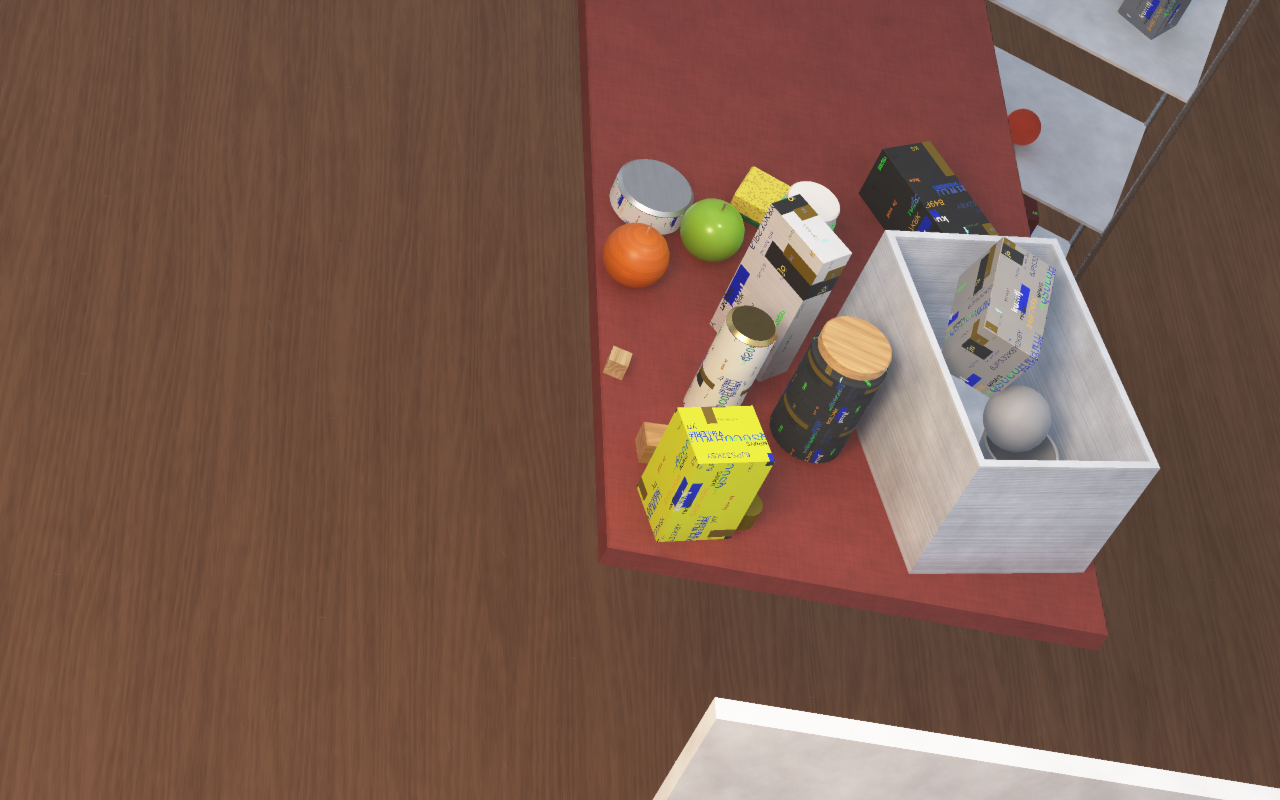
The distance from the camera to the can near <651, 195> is 9 ft.
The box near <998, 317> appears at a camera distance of 8 ft.
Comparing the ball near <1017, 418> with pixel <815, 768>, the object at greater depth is the ball near <1017, 418>.
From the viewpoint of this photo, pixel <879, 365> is 8 ft away.
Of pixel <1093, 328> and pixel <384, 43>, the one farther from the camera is pixel <384, 43>.
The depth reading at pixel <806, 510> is 9 ft.
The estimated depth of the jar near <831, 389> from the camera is 8 ft.
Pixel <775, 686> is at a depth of 12 ft.
